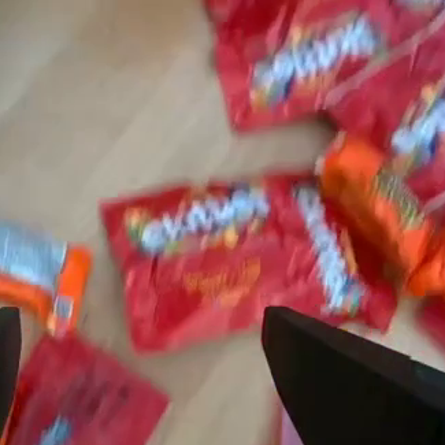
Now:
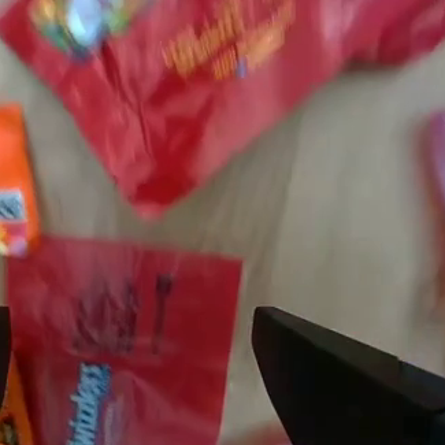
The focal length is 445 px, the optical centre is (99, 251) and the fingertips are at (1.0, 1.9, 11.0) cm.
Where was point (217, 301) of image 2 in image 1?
[148, 416]
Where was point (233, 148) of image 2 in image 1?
[195, 338]
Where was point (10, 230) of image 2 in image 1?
[59, 321]
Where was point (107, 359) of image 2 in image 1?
[75, 418]
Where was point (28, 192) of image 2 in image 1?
[76, 304]
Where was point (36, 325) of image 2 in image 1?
[44, 378]
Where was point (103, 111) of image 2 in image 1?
[141, 285]
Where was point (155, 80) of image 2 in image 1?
[173, 286]
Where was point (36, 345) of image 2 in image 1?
[37, 390]
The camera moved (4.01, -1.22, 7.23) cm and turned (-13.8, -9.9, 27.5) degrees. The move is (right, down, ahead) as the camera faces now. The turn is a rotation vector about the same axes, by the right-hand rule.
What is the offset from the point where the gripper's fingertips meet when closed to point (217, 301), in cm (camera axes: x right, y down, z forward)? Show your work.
In image 1: (148, 416)
Lens distortion: small
Corrected for the turn = (148, 416) rotated by (13.8, 9.9, -27.5) degrees = (268, 252)
Shift in x = 268 - 217 = 51 px
Pixels from centre = 268 - 99 = 169 px
Depth = (focal length * move right - pixels from centre * move ahead) / shift = (445 * 4.01 - 169 * 7.23) / 51 = (1784.45 - 1221.87) / 51 = 562.58 / 51 = 11.0 cm
Right of the camera = (x - centre x) * depth / focal length = (217 - 99) * 11.0 / 445 = 2.9 cm
Down from the camera = (y - centre y) * depth / focal length = (301 - 251) * 11.0 / 445 = 1.2 cm
From the fingertips = (right, down, depth) - fingertips = (2.9, 1.2, 11.0) - (1.0, 1.9, 11.0) = (1.9, -0.7, 0.0) cm
If I closed now, would that point be between the fingertips? yes
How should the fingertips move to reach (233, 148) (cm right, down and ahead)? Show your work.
In image 1: (195, 338)
Lens distortion: small
Corrected for the turn = (195, 338) rotated by (13.8, 9.9, -27.5) degrees = (282, 160)
Shift in x = 282 - 233 = 49 px
Pixels from centre = 282 - 99 = 183 px
Depth = (focal length * move right - pixels from centre * move ahead) / shift = (445 * 4.01 - 183 * 7.23) / 49 = (1784.45 - 1323.09) / 49 = 461.36 / 49 = 9.4 cm
Right of the camera = (x - centre x) * depth / focal length = (233 - 99) * 9.4 / 445 = 2.8 cm
Down from the camera = (y - centre y) * depth / focal length = (148 - 251) * 9.4 / 445 = -2.2 cm
From the fingertips = (right, down, depth) - fingertips = (2.8, -2.2, 9.4) - (1.0, 1.9, 11.0) = (1.8, -4.1, -1.6) cm
If I closed now, would that point be between the fingertips? no
